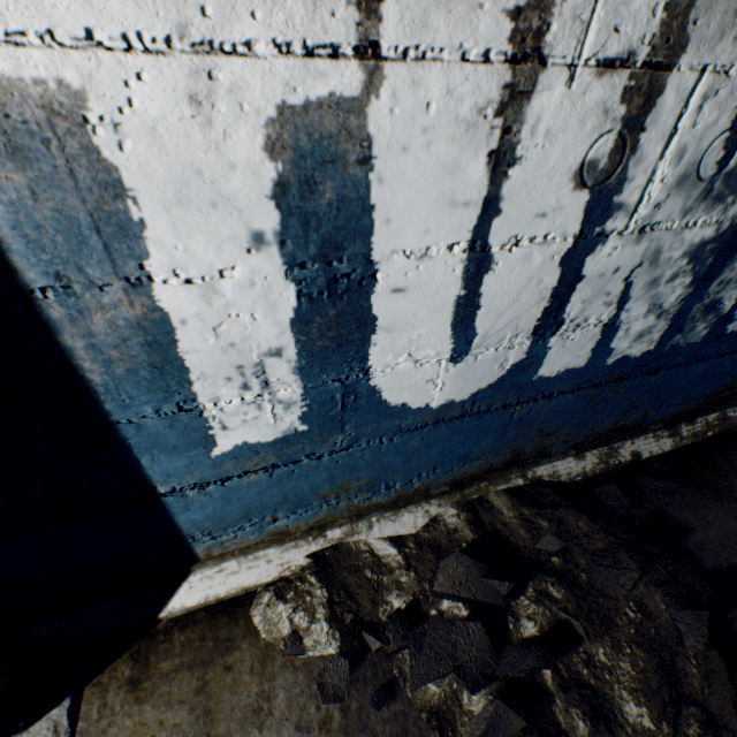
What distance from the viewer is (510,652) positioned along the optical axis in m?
1.23

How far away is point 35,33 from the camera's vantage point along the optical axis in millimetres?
457

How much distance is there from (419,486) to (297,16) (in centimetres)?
145

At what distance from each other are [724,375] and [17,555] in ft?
9.49

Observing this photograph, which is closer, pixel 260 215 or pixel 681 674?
pixel 260 215

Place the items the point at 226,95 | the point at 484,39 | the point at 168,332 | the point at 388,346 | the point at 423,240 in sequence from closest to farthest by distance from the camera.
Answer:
1. the point at 226,95
2. the point at 484,39
3. the point at 168,332
4. the point at 423,240
5. the point at 388,346

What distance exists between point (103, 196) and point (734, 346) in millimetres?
2312

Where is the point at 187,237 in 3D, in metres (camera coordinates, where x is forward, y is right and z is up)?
(0.66, -0.32, 0.23)

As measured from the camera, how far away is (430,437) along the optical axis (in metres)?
1.32

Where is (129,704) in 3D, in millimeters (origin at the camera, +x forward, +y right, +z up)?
(1171, -759, -1067)

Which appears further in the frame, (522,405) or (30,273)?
(522,405)

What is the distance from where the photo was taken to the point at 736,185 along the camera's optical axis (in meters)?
1.01

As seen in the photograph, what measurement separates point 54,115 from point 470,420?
1.27 m

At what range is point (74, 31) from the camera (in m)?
0.47

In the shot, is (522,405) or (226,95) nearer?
(226,95)

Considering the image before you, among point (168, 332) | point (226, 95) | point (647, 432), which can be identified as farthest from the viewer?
point (647, 432)

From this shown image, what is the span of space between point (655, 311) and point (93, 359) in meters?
1.65

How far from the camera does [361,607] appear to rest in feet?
4.42

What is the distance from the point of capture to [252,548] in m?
1.38

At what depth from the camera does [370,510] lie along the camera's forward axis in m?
1.51

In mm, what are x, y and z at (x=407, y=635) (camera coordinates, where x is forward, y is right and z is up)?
(1251, 131, -905)

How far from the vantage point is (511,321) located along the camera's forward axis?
1071 mm

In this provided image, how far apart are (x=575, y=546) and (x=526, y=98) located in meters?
1.56
